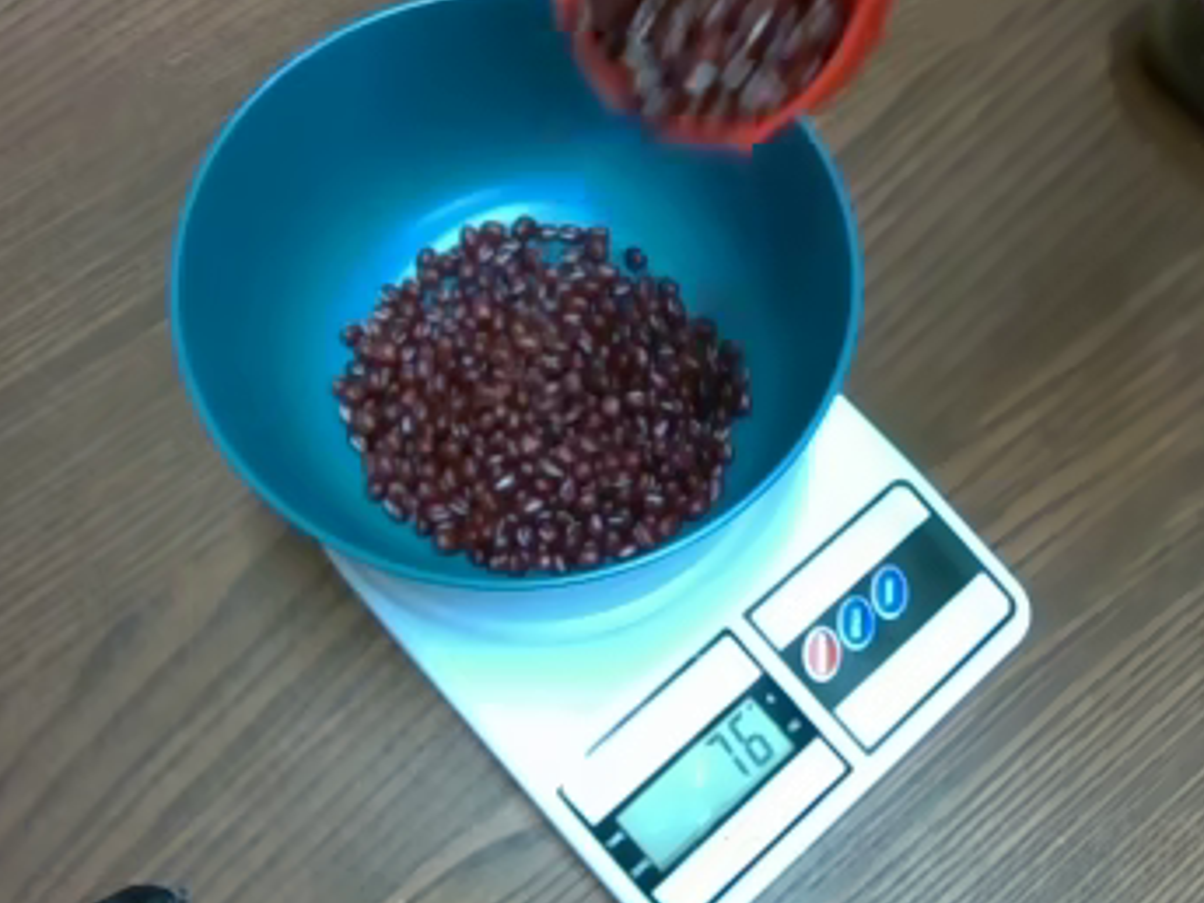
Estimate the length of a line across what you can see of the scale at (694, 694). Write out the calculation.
Physical size ≈ 15.1 cm
Edge pixels: (504, 765), (881, 435)
Apparent size = √((881 - 504)² + (765 - 435)²) = 501 px
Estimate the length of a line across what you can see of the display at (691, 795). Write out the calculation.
Physical size ≈ 5.1 cm
Edge pixels: (638, 846), (771, 722)
Apparent size = √((771 - 638)² + (846 - 722)²) = 182 px
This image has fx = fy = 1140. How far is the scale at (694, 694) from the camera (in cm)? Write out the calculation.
Distance = focal length · physical size / apparent size = 1140 · 15.1 / 501 = 34.4 cm
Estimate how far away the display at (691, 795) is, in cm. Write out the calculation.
Distance = focal length · physical size / apparent size = 1140 · 5.1 / 182 = 31.9 cm
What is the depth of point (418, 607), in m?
0.322
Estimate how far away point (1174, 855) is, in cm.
34.8
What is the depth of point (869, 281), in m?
0.401
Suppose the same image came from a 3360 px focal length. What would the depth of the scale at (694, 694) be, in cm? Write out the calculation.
Distance = focal length · physical size / apparent size = 3360 · 15.1 / 501 = 101.3 cm
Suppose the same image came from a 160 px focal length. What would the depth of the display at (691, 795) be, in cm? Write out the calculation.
Distance = focal length · physical size / apparent size = 160 · 5.1 / 182 = 4.5 cm
